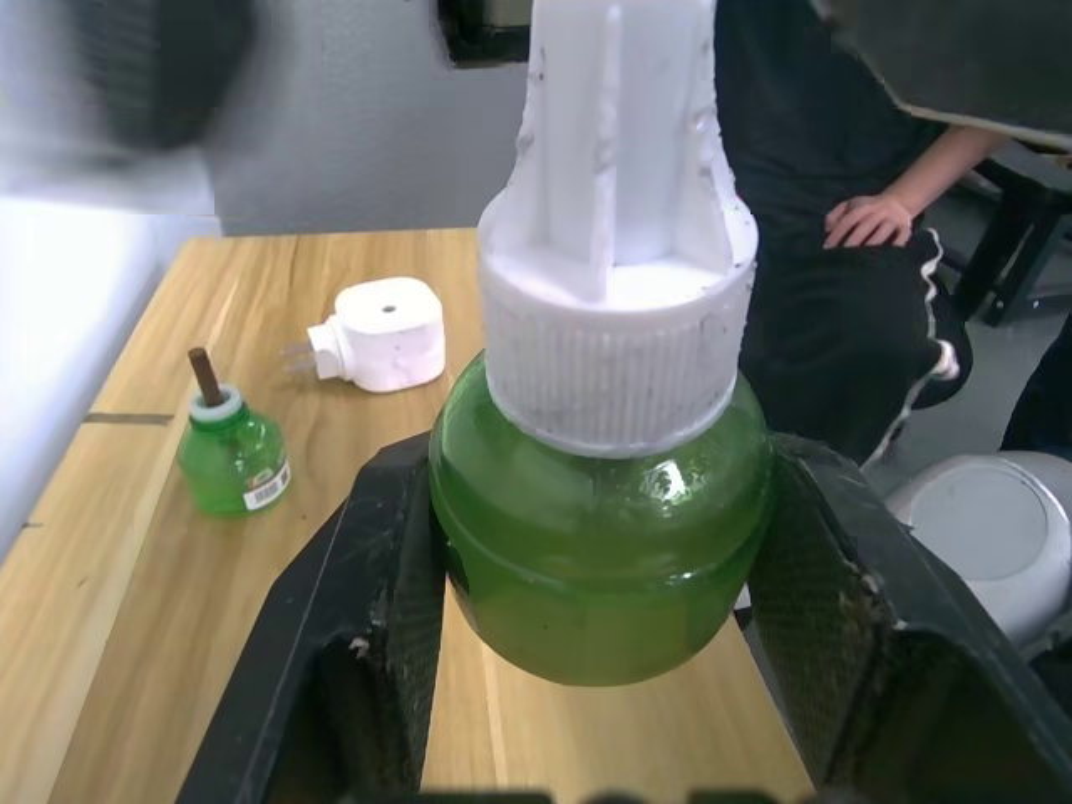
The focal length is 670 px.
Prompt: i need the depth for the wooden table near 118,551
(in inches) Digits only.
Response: 11.4

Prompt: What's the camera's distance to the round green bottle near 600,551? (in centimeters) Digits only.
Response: 6.6

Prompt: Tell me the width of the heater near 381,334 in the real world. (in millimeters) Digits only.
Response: 75

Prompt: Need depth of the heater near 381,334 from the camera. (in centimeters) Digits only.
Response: 35.4

